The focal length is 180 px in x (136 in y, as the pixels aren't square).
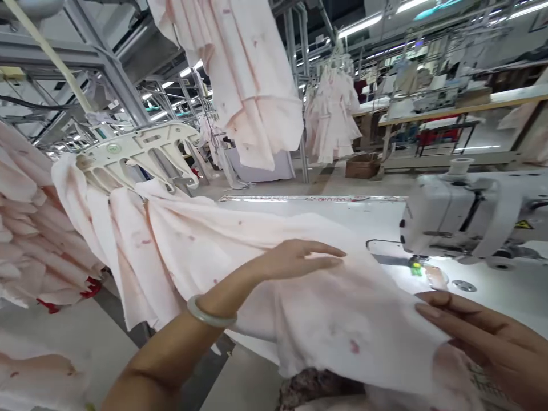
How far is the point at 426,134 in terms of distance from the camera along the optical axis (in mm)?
2980

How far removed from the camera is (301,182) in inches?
112.55

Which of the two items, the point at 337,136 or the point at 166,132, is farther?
the point at 337,136

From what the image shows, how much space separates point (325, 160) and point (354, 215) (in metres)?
2.050

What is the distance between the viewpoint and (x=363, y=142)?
369.6 centimetres

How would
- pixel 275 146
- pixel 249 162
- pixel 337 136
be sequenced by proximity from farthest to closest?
pixel 337 136 > pixel 249 162 > pixel 275 146

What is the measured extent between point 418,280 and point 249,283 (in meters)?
0.287

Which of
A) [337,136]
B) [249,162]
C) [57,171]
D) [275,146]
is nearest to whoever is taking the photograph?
[57,171]

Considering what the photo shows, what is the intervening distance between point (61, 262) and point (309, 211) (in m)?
0.907

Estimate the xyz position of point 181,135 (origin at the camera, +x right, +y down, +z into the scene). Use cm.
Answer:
(-13.9, -14.3, 24.5)

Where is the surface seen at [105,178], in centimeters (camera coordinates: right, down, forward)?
(-30.3, -6.7, 25.5)

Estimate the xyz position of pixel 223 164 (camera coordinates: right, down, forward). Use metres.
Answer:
(-0.783, -0.850, 2.681)

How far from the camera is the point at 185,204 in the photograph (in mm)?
322

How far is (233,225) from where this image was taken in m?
0.420

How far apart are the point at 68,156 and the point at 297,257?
0.409 m

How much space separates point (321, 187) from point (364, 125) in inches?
66.16

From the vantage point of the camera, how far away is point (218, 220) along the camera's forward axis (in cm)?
39.0

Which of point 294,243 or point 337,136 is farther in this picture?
point 337,136

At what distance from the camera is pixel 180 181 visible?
0.288 m

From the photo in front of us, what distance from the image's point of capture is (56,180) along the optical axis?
0.209m

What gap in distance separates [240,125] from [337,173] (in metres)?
2.383

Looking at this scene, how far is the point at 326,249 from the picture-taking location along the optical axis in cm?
29.8

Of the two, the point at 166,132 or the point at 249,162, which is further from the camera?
the point at 249,162
